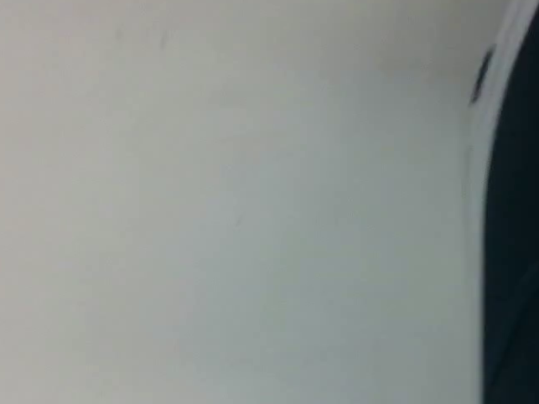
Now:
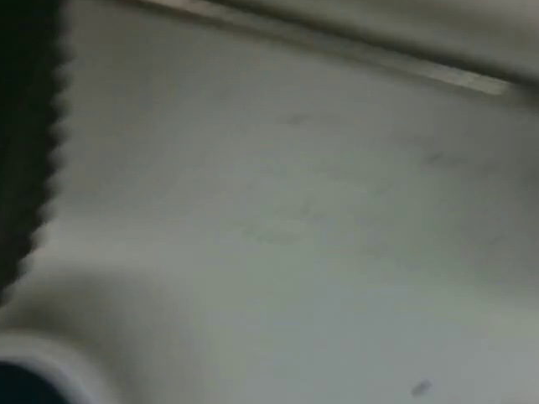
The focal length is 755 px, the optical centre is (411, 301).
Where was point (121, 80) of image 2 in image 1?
out of view
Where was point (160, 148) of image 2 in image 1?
out of view
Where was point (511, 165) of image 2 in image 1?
out of view
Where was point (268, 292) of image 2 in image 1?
out of view
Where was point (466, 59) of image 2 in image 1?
out of view
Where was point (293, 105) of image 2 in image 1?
out of view
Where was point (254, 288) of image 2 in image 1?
out of view
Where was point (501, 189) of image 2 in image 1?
out of view
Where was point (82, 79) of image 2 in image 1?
out of view
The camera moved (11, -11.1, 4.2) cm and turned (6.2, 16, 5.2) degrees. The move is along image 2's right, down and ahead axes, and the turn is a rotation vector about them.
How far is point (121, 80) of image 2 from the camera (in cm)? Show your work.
Match in image 1: out of view, so can't triangulate
Depth by eye ≈ 26.9 cm
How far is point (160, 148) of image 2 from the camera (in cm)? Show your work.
Match in image 1: out of view, so can't triangulate
Depth by eye ≈ 26.9 cm
